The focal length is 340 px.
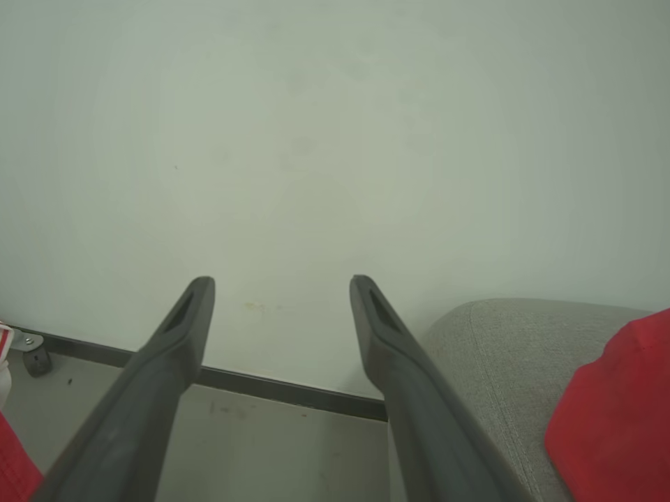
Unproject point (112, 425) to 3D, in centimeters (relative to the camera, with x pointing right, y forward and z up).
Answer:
(-4.1, 5.6, -3.2)

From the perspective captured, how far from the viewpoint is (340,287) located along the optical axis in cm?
50.0

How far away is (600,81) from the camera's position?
362mm

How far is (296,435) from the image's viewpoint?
1.837 ft

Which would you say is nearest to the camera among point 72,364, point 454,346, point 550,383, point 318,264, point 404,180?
point 550,383

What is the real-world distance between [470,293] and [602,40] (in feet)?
0.96

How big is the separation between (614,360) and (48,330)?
0.86 meters

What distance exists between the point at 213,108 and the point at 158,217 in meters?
0.18

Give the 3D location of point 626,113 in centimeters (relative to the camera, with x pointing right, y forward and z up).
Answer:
(28.8, 37.0, 13.6)

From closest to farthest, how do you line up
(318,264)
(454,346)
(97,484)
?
(97,484), (454,346), (318,264)

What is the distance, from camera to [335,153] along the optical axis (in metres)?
0.42

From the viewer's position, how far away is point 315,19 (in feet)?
1.21

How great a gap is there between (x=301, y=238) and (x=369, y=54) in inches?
8.88

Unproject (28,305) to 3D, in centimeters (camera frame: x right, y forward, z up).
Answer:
(-60.4, 59.9, -10.4)

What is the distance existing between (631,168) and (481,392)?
0.29m

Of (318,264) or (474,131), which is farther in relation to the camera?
(318,264)

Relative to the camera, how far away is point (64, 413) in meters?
0.53

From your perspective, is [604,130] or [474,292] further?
[474,292]

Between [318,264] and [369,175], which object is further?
[318,264]

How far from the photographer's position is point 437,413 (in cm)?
6.6

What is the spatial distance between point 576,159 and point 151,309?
0.63m

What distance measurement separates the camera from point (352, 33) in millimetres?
370

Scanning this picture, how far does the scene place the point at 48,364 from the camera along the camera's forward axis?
0.59 meters
